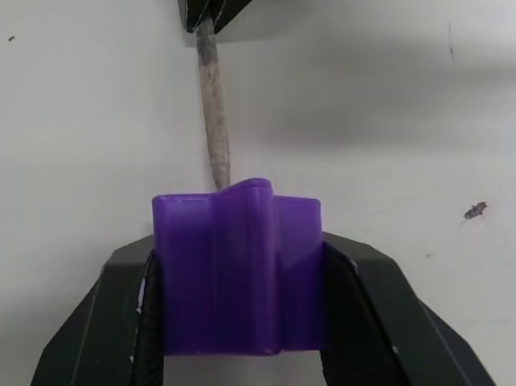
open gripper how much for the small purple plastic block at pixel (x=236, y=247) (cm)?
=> 2.9 centimeters
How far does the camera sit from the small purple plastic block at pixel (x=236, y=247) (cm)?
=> 8.1 centimeters
